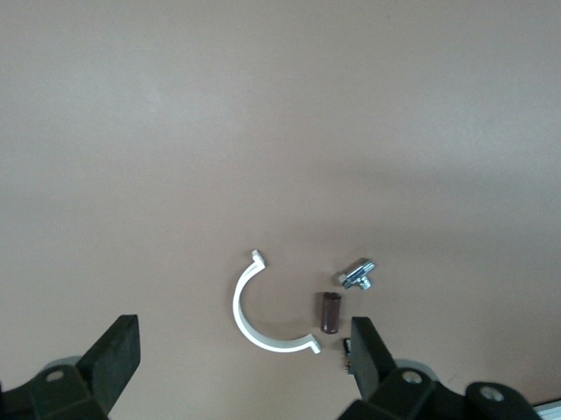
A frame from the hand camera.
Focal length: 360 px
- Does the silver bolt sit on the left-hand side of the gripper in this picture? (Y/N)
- N
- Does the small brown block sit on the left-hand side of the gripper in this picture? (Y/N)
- N
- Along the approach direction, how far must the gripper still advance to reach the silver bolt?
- 39.9 centimetres
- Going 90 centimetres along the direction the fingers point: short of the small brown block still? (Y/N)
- N
